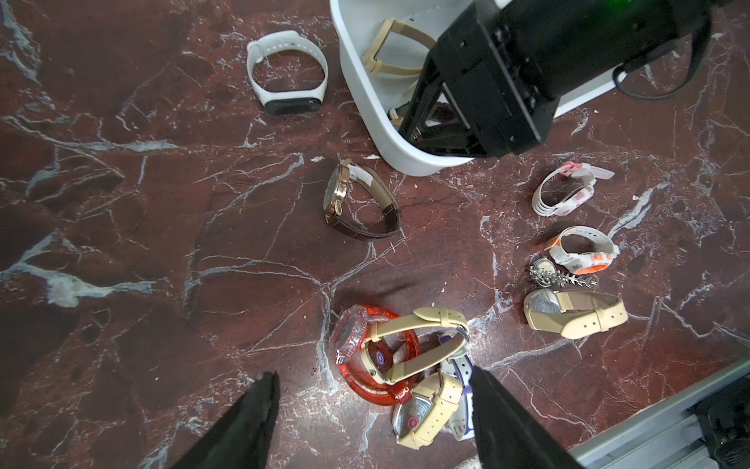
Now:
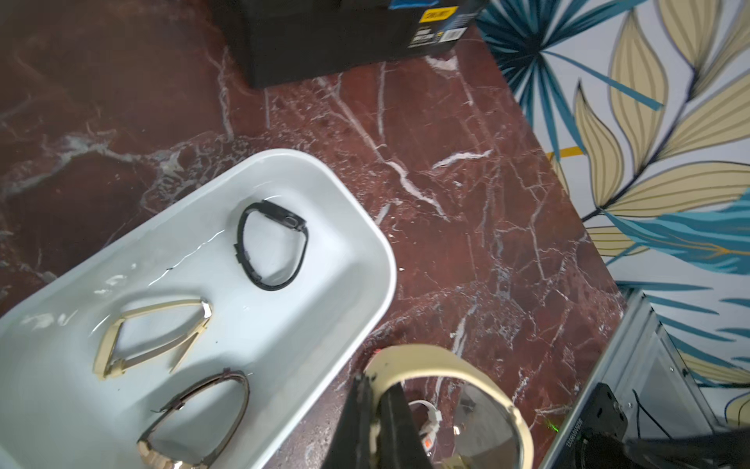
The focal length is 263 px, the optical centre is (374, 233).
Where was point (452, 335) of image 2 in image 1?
[635, 199]
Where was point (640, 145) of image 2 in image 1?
out of view
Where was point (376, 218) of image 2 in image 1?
hidden
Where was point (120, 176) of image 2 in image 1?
out of view
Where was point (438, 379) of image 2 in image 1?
[612, 230]
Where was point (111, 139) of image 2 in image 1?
out of view
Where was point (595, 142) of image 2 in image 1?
out of view
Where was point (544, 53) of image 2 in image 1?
out of view
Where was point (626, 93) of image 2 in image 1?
out of view
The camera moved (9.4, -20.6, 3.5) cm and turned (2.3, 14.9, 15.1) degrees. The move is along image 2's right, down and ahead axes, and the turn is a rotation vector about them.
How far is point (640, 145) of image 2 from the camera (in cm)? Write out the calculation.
Match in image 1: out of view, so can't triangulate
Depth ≈ 41.6 cm
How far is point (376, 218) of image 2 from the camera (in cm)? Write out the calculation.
Match in image 1: hidden, so can't triangulate
Depth ≈ 31.8 cm
